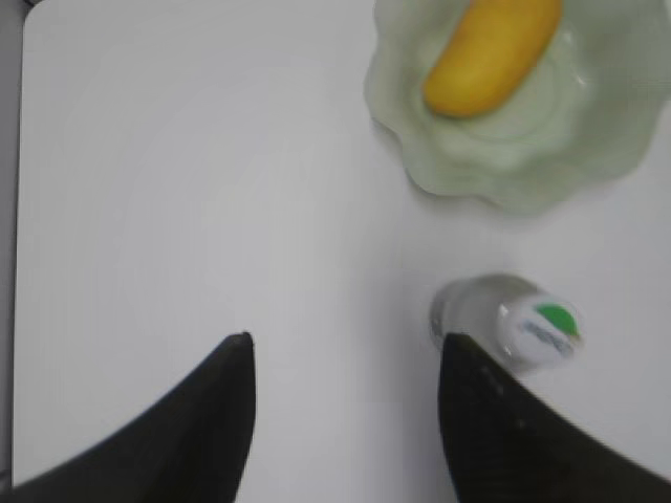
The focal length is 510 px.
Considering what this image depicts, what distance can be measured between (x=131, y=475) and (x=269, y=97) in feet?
1.246

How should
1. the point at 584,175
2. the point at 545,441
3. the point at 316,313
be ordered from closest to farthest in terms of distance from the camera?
the point at 545,441 < the point at 584,175 < the point at 316,313

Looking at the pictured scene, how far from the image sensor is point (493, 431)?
8.5 cm

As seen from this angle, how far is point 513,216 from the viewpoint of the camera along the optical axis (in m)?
0.391

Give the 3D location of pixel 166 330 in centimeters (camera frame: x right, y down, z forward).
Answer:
(-13.2, 7.7, 40.4)

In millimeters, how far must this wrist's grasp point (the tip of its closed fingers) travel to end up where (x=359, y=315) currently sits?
275

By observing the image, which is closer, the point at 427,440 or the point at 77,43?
the point at 427,440

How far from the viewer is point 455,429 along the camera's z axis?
106mm

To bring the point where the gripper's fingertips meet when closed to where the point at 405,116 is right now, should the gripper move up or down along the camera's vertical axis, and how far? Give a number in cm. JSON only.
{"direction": "up", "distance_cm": 11.7}

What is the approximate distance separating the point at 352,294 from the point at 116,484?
1.097 feet

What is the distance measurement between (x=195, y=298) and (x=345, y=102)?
19.5 centimetres

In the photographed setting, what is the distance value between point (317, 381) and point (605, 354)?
0.691ft

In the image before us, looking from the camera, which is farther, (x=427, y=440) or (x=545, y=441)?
(x=427, y=440)

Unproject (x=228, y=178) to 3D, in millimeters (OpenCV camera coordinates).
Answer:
(-87, -43, 414)

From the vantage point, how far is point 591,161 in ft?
1.190

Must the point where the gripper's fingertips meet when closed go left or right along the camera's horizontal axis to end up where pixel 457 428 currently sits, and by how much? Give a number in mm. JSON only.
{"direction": "right", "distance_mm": 22}

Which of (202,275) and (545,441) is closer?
(545,441)

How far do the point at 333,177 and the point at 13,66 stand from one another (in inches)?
10.93

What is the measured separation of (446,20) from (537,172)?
0.429 feet

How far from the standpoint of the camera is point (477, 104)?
1.170 feet

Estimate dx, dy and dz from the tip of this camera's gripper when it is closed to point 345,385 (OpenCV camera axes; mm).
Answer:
(4, 80, 269)

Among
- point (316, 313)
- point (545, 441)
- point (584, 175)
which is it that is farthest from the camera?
point (316, 313)

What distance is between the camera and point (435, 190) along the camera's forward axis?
35.6 centimetres

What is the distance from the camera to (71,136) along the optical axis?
0.429 metres

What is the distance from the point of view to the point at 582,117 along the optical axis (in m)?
0.388

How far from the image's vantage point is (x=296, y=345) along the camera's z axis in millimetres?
395

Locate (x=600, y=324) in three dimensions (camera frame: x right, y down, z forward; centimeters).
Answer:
(19.2, 6.7, 37.8)
